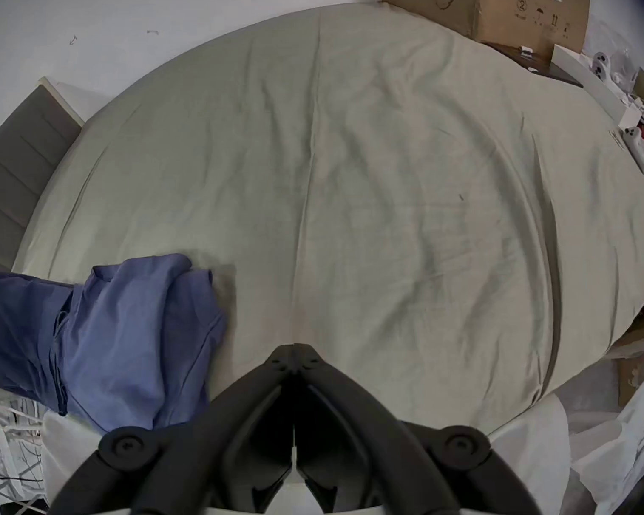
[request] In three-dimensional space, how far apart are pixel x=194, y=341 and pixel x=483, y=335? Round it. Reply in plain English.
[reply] Somewhere around 0.21 meters.
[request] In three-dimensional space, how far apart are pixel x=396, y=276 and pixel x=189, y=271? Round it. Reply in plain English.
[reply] Somewhere around 0.16 meters.
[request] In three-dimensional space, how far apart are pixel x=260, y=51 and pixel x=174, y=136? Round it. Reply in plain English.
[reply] Somewhere around 0.31 meters.
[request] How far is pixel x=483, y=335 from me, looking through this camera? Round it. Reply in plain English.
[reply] Looks like 0.14 meters.
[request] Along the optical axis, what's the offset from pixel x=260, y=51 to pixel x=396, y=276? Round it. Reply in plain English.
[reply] I'd say -0.23 meters.
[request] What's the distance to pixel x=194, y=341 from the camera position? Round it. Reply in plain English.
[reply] About 0.16 meters from the camera.
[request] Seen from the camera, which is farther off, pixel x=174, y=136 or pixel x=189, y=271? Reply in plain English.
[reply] pixel x=174, y=136
